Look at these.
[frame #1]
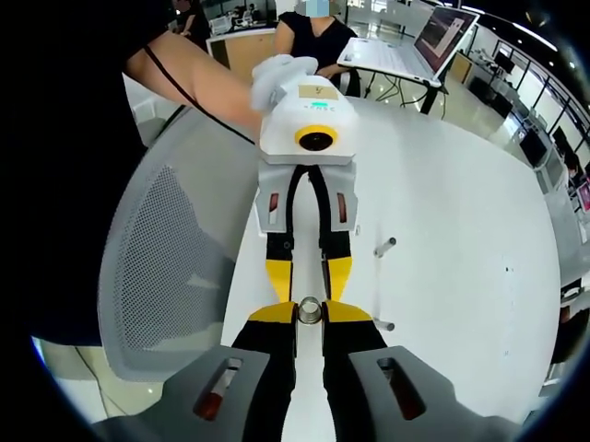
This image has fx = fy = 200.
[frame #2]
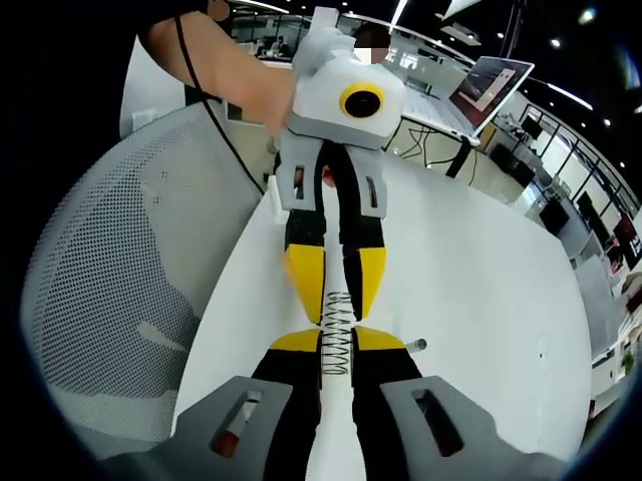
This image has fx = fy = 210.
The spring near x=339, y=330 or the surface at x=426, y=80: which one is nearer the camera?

The spring near x=339, y=330.

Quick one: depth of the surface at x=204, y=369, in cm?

15.6 cm.

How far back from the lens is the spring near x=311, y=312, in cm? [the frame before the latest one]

11.7 cm.

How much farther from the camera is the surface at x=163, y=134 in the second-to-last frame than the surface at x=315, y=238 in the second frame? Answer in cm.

7.0 cm.

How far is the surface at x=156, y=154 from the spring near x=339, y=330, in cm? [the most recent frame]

23.0 cm.

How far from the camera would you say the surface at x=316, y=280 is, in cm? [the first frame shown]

27.3 cm.

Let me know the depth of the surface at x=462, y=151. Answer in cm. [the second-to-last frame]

40.8 cm.

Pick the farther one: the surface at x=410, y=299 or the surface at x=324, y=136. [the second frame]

The surface at x=410, y=299.

